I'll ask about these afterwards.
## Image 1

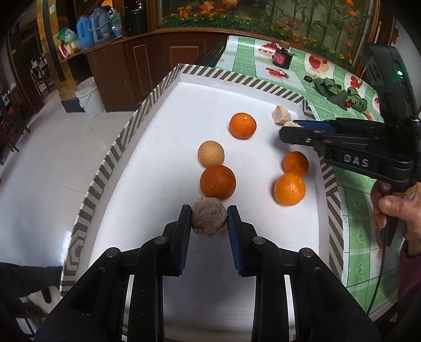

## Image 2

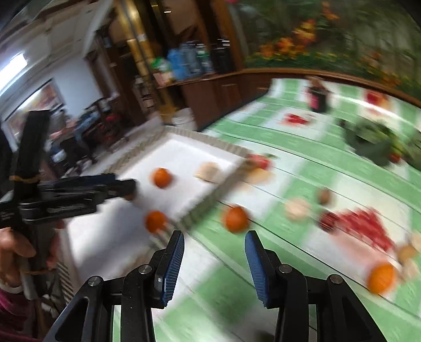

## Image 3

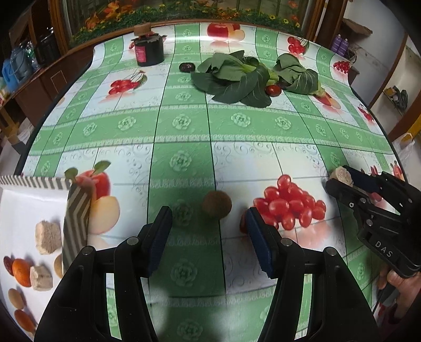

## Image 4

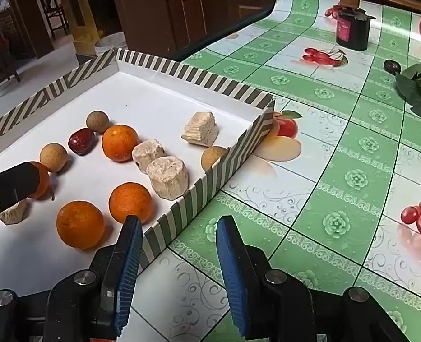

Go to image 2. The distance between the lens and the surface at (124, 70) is 289.6cm.
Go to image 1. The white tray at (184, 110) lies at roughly 20.8cm from the camera.
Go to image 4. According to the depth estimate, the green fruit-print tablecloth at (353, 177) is 20.6cm from the camera.
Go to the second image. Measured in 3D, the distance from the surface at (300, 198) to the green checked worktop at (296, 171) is 5.2cm.
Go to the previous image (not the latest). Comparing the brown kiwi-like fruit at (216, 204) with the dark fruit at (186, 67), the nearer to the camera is the brown kiwi-like fruit.
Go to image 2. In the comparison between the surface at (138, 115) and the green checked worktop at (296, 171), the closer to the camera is the green checked worktop at (296, 171).
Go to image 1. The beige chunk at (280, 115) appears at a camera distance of 20.5cm.
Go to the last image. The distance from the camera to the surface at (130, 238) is 9.9cm.
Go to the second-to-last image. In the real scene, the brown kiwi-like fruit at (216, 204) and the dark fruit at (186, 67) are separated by 22.7cm, point to point.
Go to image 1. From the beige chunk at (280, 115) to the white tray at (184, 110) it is 13.5cm.
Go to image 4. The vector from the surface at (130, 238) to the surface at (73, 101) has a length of 26.4cm.
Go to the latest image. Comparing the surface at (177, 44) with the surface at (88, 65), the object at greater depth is the surface at (177, 44).
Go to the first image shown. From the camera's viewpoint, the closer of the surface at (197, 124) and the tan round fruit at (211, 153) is the tan round fruit at (211, 153).
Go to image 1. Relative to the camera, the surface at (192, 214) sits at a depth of 11.3cm.
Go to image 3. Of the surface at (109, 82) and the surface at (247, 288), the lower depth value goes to the surface at (247, 288).
